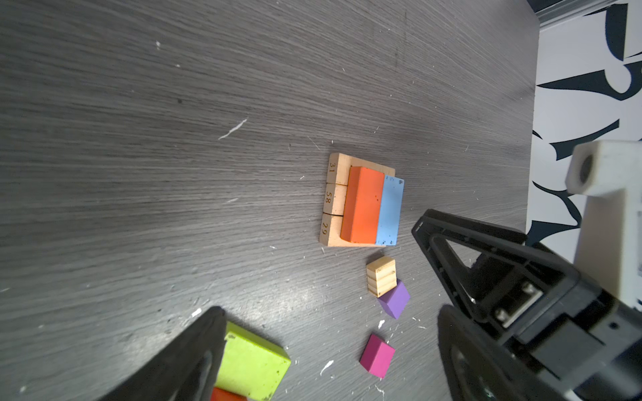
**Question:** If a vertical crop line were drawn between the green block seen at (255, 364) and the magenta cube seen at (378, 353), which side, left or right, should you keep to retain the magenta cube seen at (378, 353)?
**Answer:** Right

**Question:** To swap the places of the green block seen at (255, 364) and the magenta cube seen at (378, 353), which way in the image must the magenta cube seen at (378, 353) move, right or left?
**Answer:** Left

